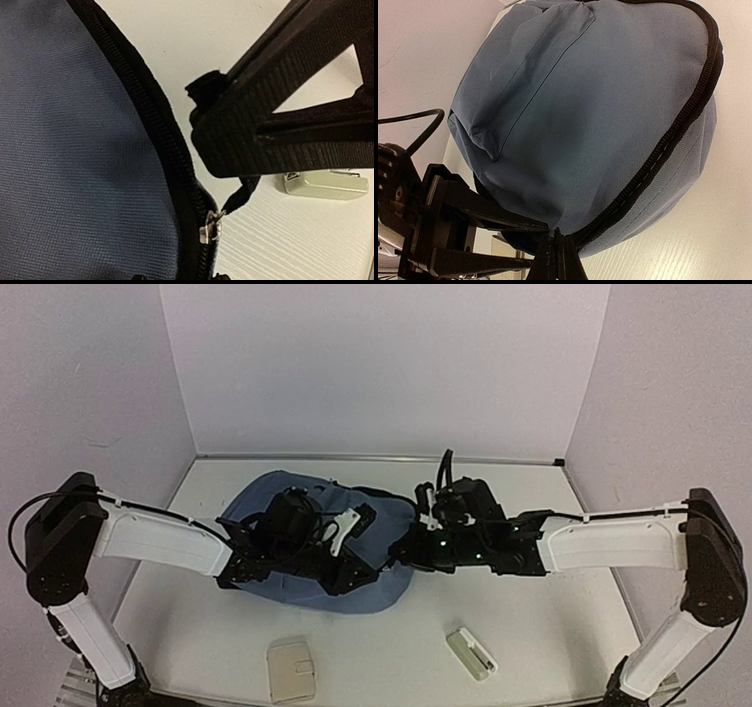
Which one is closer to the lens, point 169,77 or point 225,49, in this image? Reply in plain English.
It's point 169,77.
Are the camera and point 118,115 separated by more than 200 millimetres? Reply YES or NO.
NO
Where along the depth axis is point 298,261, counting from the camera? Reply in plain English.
Its depth is about 234 millimetres.
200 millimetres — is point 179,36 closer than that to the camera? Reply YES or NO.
NO
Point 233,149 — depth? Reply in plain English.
74 millimetres.
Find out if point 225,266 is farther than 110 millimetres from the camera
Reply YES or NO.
YES
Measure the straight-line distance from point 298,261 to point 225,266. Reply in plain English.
Just about 71 millimetres.
